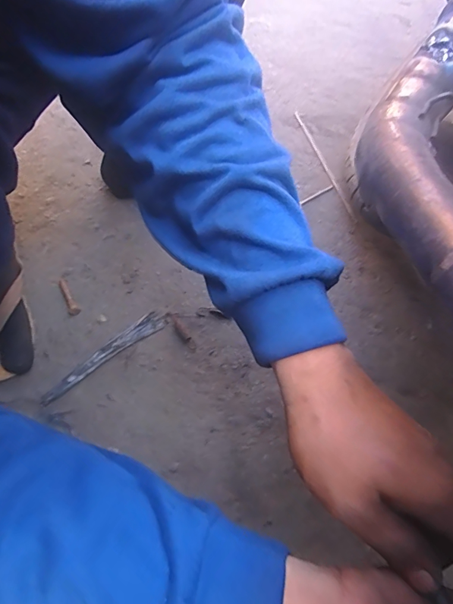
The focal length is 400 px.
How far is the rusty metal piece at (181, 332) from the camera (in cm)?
48.2
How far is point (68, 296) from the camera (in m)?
0.497
